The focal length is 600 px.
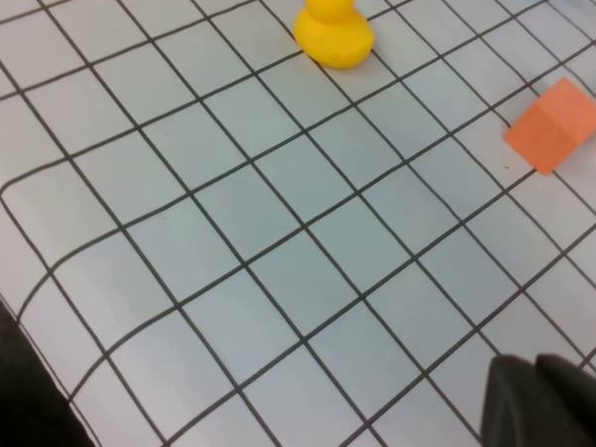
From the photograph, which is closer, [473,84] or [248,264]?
[248,264]

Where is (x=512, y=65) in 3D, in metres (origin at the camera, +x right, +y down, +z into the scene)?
(0.146, -0.107, 0.420)

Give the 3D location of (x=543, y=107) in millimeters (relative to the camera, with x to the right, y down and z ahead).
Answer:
(141, -67, 354)

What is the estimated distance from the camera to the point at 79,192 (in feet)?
0.970

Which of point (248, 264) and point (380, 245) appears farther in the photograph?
point (380, 245)

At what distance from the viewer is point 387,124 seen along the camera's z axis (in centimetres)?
36.6

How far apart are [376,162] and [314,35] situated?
0.281 ft

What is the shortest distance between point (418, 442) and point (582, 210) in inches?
7.38

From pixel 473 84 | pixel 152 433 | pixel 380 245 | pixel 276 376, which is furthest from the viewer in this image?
pixel 473 84

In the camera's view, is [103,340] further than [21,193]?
No

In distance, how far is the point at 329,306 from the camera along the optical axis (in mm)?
300

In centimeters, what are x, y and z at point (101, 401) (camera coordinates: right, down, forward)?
(-8.5, 7.7, 25.7)

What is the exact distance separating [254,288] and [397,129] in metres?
0.140

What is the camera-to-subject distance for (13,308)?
272mm

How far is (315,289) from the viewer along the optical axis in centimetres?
30.2

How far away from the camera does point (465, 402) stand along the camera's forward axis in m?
0.295

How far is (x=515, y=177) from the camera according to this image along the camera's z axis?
1.224ft

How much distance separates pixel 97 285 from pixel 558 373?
229 millimetres

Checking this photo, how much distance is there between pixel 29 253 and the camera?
0.279 m

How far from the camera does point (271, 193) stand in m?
0.323

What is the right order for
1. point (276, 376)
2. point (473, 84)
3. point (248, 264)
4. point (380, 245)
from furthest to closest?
point (473, 84) → point (380, 245) → point (248, 264) → point (276, 376)

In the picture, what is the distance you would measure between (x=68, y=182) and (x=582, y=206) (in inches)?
11.77

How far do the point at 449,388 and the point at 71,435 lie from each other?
18.4 cm
